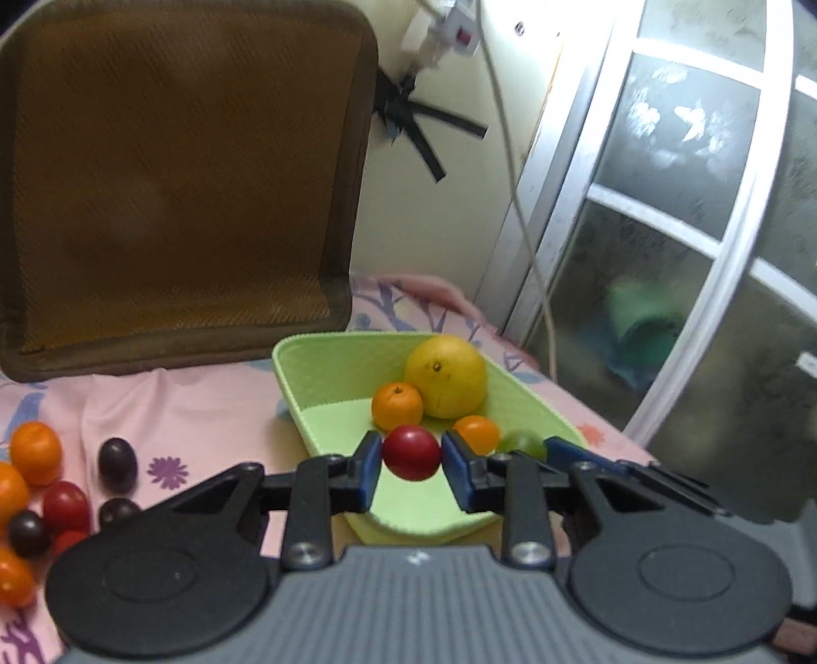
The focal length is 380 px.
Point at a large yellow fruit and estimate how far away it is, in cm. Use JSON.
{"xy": [447, 370], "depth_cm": 26.3}
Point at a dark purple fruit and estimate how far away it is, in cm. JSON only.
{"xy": [117, 457], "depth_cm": 14.4}
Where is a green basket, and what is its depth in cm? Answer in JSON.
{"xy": [330, 377], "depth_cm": 26.9}
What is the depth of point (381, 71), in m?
0.30
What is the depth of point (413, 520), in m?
0.20
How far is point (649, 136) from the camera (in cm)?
39.5
